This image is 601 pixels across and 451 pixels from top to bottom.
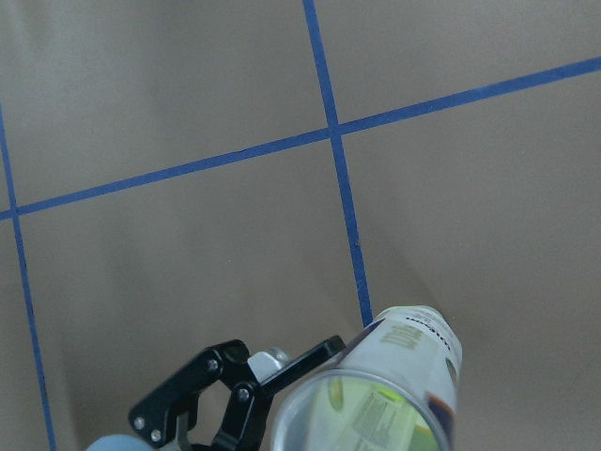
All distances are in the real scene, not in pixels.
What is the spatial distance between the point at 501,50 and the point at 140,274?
1.316 ft

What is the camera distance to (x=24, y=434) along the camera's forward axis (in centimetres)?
52.5

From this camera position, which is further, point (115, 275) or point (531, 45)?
point (115, 275)

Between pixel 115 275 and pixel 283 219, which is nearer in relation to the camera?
pixel 283 219

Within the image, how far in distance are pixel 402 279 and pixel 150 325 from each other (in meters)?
0.269

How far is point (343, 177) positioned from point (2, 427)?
0.527 meters

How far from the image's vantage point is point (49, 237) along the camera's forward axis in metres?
0.501

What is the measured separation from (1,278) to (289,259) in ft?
1.233

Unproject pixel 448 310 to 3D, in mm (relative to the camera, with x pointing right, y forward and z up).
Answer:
(124, 365, -73)

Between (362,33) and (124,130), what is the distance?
0.264 metres

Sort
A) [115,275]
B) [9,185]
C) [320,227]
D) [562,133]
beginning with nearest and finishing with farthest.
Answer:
1. [562,133]
2. [320,227]
3. [115,275]
4. [9,185]

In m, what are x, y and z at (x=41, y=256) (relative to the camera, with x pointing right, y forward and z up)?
(-0.303, 0.505, -0.038)

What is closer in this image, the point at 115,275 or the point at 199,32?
the point at 199,32

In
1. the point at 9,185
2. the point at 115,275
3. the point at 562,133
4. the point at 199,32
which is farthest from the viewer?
the point at 9,185

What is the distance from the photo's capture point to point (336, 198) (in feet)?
1.287

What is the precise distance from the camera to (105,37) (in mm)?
464

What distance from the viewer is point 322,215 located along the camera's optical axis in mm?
397

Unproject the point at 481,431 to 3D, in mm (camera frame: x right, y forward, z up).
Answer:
(151, 360, -173)

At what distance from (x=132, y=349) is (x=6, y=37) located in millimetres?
396

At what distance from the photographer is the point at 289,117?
40.3 centimetres

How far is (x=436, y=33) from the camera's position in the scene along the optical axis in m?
0.360

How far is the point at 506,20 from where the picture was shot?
0.344 meters

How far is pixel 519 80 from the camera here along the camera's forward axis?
342 millimetres
